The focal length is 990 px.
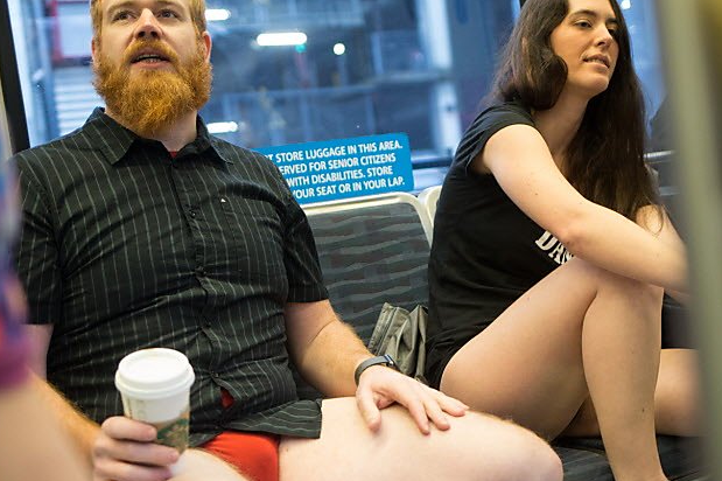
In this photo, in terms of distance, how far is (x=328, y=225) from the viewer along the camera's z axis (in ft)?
8.70

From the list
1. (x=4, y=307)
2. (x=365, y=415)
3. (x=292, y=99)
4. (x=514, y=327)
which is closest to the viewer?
(x=4, y=307)

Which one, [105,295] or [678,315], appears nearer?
[105,295]

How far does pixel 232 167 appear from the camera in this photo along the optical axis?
6.78ft

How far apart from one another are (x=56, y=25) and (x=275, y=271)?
5.78 feet

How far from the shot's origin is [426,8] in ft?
14.5

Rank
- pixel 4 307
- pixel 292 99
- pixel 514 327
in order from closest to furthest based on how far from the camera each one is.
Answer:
pixel 4 307 → pixel 514 327 → pixel 292 99

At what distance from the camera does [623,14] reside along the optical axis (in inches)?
97.1

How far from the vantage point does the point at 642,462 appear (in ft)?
6.46

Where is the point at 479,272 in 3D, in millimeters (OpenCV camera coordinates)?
(281, 76, 2327)

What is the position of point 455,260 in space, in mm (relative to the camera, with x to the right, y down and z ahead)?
(228, 49, 2372)

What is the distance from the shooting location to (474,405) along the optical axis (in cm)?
211

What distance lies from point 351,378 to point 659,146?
1189 millimetres

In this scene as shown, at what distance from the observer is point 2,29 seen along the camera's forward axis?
3170 millimetres

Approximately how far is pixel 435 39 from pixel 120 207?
2823mm

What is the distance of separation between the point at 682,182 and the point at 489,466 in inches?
50.2

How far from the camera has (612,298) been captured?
1.99 meters

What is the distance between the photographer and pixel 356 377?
6.39 ft

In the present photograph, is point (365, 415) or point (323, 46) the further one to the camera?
point (323, 46)

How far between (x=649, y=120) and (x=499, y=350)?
920 millimetres

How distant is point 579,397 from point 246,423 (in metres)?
0.79

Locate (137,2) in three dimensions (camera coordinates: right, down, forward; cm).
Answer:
(-47, -50, 210)

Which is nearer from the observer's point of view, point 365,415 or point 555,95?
point 365,415
